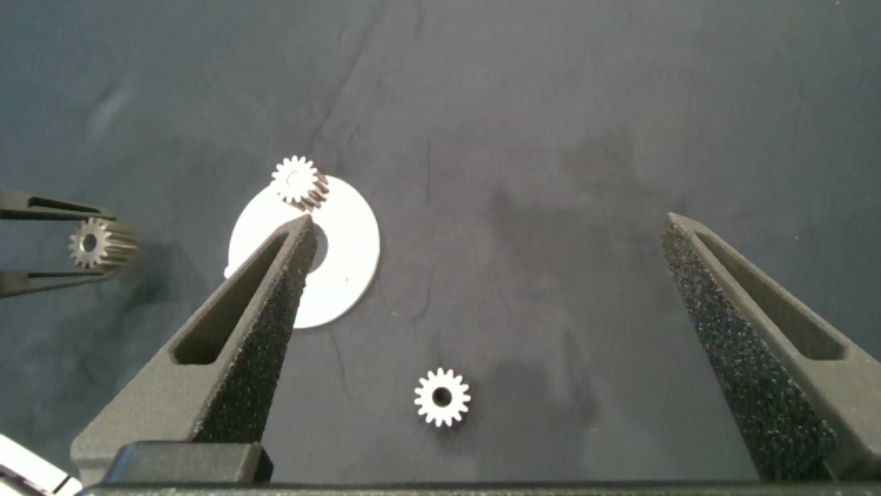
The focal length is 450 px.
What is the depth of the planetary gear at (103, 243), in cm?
36.6
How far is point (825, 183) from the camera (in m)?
0.354
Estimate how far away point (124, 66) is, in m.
0.479
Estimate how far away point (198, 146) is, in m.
0.442
